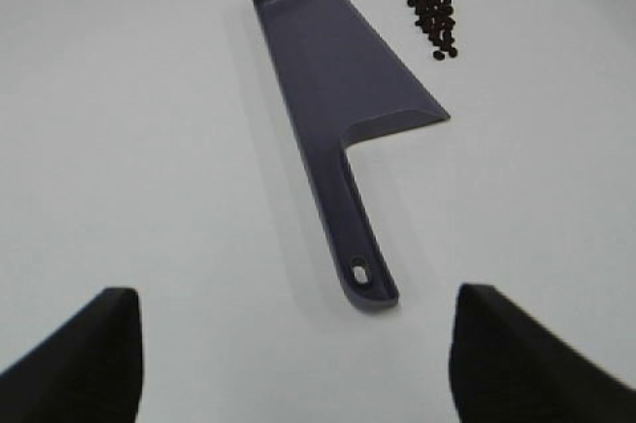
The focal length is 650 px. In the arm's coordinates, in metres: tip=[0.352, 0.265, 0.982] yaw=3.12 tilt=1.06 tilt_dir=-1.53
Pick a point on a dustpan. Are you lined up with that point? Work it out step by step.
Dustpan: pixel (340, 97)
Going straight down, the gripper lands: below the image
Gap right in the image ~ 0.017 m
Gap up in the image ~ 0.317 m
Image right, in the arm's axes = (cos(yaw), sin(yaw)) = (cos(3.12), sin(3.12)) = (-1.000, 0.022)
Image up, in the arm's axes = (-sin(yaw), cos(yaw)) = (-0.022, -1.000)
Move = gap right * image right + gap up * image up = 0.017 * (-1.000, 0.022) + 0.317 * (-0.022, -1.000) = (-0.024, -0.317) m
Goal = tip + move = (0.352, 0.265) + (-0.024, -0.317) = (0.328, -0.052) m
Length of the move = sqrt((-0.024)**2 + (-0.317)**2) = 0.318 m
Lined up (within 0.02 m)? 0.318 >= 0.02, so no
